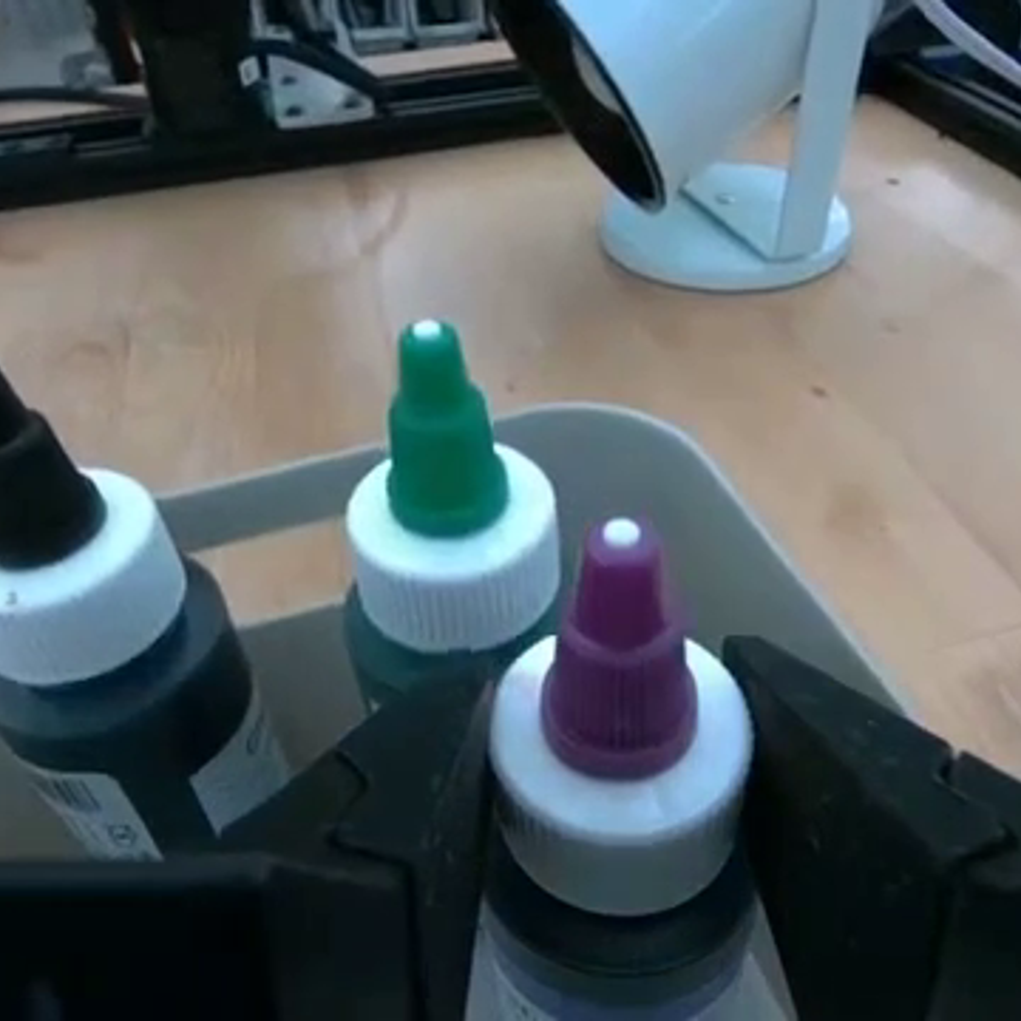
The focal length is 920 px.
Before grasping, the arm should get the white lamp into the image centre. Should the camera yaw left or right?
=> Right.
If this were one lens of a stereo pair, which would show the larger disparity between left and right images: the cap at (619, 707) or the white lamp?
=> The cap.
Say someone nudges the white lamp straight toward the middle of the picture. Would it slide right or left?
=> Left.
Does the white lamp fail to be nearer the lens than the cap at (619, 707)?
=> Yes.
